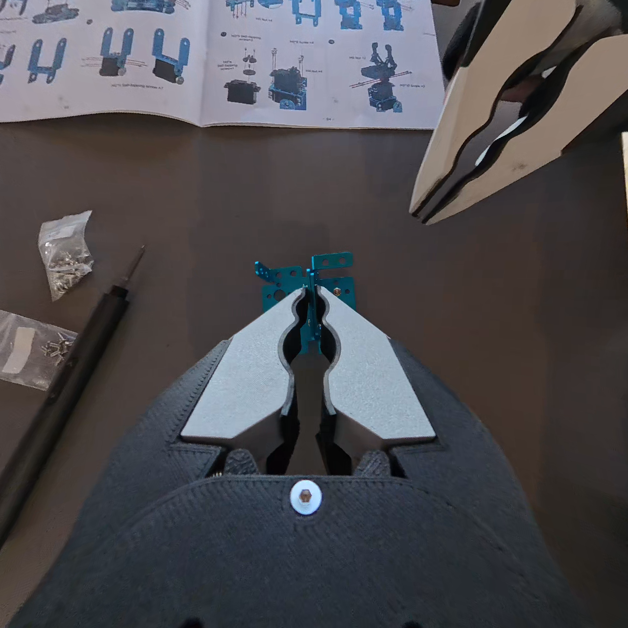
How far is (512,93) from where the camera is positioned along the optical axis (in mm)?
162

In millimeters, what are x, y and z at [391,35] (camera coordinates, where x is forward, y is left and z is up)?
(245, -72, 259)

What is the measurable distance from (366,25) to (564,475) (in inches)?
15.69

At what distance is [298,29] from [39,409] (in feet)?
1.18

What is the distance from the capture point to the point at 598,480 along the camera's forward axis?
0.17m

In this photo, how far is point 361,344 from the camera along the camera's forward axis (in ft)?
0.31

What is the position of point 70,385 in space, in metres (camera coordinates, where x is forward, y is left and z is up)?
(0.158, 0.146, -0.043)

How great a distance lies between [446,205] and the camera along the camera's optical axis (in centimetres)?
14.5

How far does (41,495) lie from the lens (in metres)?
0.16

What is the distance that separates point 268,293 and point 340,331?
3.46 inches

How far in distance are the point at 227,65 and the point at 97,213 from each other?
0.546ft

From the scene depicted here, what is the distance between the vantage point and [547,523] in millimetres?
164

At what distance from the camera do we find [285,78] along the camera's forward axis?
228 millimetres

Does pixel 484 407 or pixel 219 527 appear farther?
pixel 484 407

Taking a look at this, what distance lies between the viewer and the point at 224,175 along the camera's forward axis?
20.8 cm

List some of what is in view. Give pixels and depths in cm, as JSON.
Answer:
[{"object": "blue metal bracket assembly", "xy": [335, 263], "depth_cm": 15.6}, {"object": "dark table", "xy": [476, 340], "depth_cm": 18.7}, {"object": "open instruction booklet", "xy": [217, 61], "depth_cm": 22.8}]

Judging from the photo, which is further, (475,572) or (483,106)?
(483,106)

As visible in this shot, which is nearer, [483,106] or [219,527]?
[219,527]
